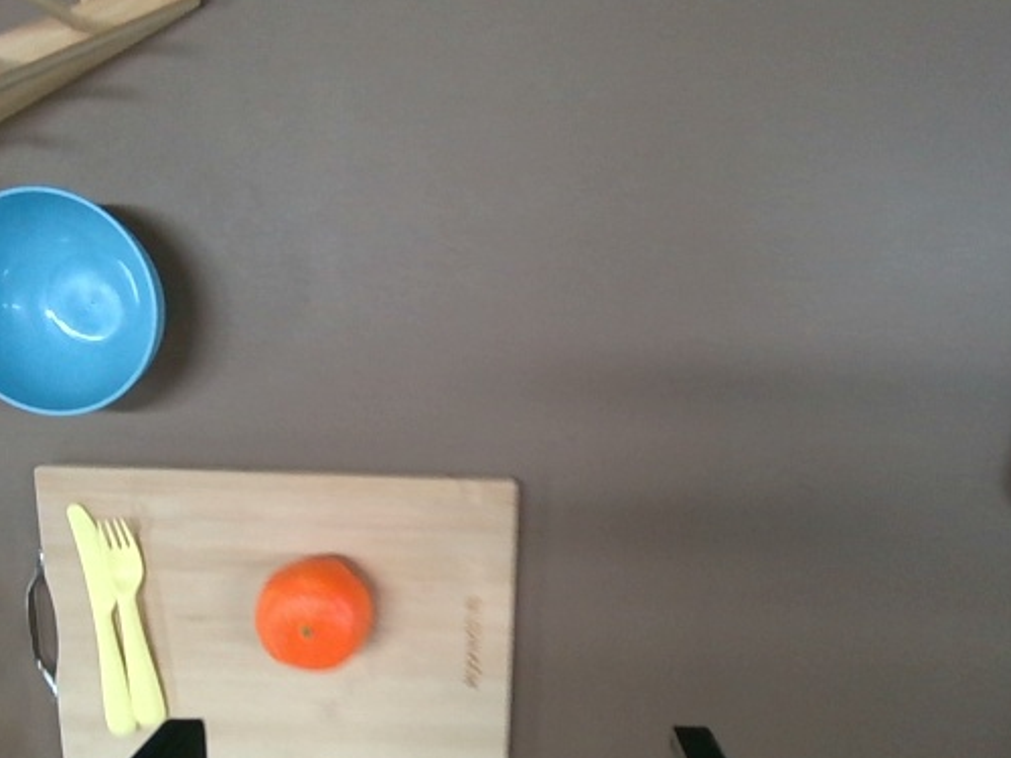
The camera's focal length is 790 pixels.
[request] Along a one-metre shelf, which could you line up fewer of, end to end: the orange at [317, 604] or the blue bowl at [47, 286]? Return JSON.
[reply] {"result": "the blue bowl"}
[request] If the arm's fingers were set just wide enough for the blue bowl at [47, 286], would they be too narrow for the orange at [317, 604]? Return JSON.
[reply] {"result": "no"}
